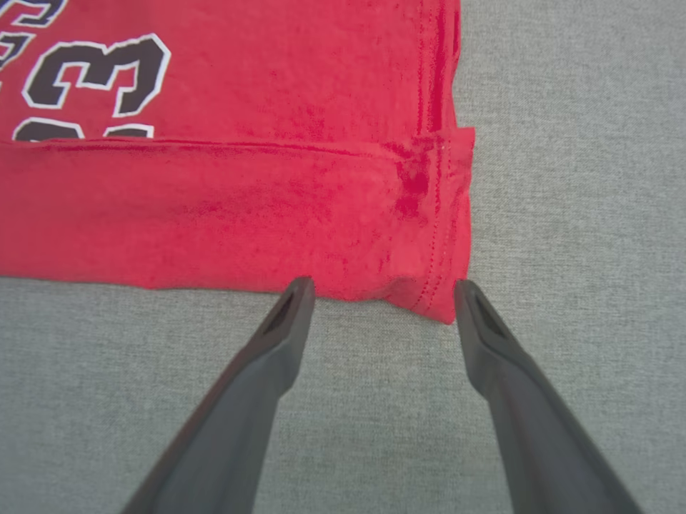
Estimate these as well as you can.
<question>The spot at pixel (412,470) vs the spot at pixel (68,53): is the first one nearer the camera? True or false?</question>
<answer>true</answer>
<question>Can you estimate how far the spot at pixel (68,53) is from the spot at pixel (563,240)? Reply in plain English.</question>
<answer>Just about 26.9 cm.</answer>
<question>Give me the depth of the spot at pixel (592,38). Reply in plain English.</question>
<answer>The depth is 17.1 cm.</answer>
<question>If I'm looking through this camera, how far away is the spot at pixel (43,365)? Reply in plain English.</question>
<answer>I'd say 16.6 cm.</answer>
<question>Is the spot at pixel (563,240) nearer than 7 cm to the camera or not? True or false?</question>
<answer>false</answer>
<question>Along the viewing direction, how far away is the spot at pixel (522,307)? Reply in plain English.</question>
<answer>It's about 14.8 cm away.</answer>
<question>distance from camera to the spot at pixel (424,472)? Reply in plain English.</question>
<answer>Approximately 14.4 cm.</answer>
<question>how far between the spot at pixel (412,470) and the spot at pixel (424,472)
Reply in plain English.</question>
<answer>I get 0.5 cm.</answer>
